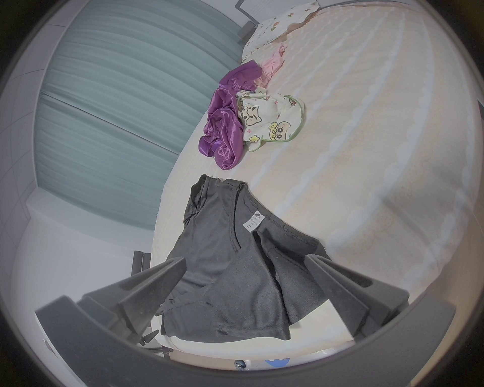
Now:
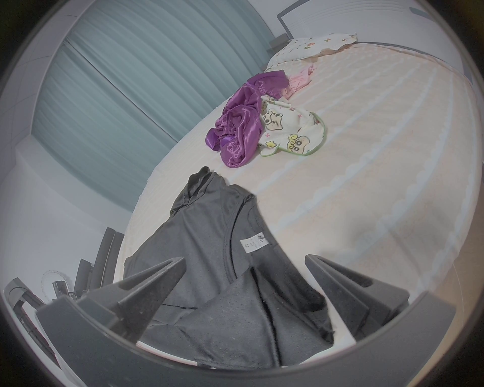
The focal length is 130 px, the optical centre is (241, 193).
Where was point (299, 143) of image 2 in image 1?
[281, 129]
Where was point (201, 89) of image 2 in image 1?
[187, 99]
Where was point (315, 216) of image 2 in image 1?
[305, 200]
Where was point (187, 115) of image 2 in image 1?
[182, 128]
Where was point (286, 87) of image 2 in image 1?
[261, 75]
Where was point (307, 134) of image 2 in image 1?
[287, 118]
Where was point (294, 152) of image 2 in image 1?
[277, 141]
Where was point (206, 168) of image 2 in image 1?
[205, 175]
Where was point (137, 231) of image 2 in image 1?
[160, 247]
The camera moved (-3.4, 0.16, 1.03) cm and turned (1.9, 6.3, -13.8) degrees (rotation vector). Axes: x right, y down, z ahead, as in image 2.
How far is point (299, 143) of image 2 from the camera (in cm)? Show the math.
Same point in image 1: (281, 129)
Lens distortion: too large to triangulate
Depth ≈ 21.3 cm
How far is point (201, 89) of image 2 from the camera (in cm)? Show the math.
Same point in image 1: (187, 99)
Lens distortion: too large to triangulate
Depth ≈ 116.7 cm
